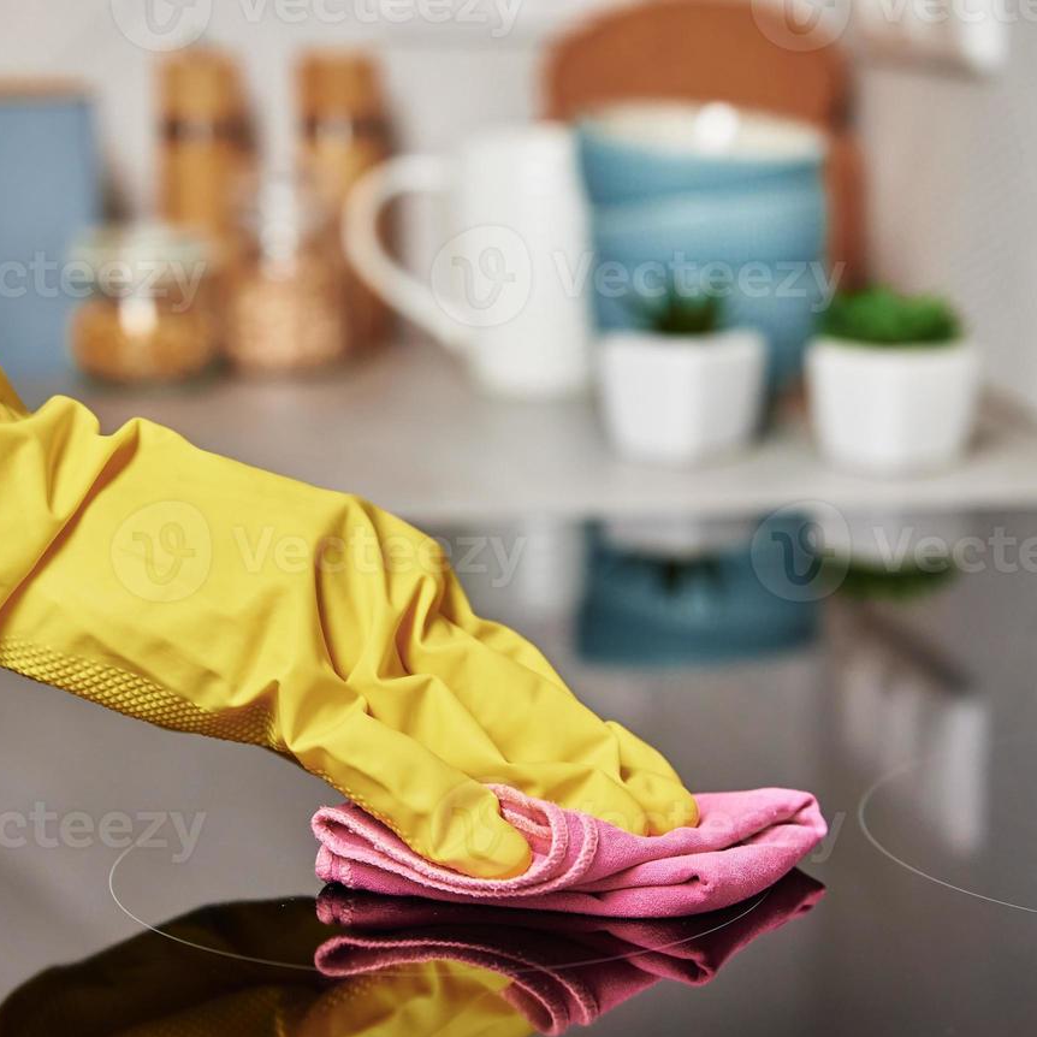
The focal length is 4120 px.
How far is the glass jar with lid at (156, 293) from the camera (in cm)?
197.0
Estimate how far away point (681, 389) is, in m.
1.87
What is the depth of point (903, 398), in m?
1.85
